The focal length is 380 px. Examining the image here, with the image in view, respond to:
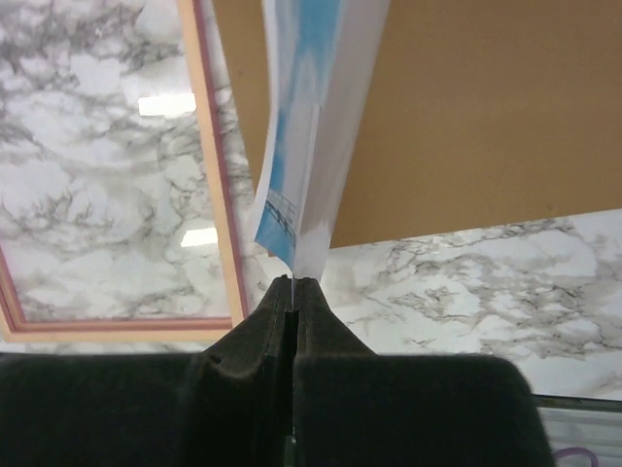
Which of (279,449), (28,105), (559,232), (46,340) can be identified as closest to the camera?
(279,449)

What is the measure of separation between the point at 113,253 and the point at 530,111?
482mm

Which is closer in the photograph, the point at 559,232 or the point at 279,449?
the point at 279,449

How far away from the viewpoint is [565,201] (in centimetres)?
37.6

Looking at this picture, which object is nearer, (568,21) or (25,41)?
(568,21)

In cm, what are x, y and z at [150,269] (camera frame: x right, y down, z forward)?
(-19.9, 4.2, 46.3)

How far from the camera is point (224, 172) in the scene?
41.0 cm

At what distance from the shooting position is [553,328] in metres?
0.421

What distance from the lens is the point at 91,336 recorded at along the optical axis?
487 mm

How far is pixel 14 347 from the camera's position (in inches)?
20.80

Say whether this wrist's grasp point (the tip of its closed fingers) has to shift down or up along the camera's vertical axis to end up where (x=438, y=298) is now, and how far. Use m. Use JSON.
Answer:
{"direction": "down", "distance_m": 0.051}

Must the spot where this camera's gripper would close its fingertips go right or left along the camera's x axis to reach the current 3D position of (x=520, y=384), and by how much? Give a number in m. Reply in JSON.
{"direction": "right", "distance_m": 0.024}

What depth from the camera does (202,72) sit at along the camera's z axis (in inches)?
14.97

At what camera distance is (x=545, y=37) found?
0.338 meters

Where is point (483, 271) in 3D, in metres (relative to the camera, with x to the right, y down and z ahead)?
(0.184, 0.039, 0.412)

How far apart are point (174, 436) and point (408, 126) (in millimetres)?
381

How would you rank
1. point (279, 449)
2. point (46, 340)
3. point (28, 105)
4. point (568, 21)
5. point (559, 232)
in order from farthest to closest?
point (46, 340)
point (28, 105)
point (559, 232)
point (568, 21)
point (279, 449)

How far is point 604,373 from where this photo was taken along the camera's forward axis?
43.0 centimetres

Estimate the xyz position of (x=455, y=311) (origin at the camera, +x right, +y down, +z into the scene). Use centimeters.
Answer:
(16.0, 8.6, 43.0)

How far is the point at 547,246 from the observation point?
395 mm

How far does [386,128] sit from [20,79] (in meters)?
0.399

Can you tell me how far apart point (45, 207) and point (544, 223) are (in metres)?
0.566

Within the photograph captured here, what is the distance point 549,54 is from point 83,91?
46.8cm

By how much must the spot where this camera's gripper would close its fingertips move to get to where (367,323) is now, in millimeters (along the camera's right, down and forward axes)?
(70, 83, 299)

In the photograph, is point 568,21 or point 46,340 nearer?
point 568,21

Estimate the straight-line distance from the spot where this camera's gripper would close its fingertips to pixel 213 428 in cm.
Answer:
10.9

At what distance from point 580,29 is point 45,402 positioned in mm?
443
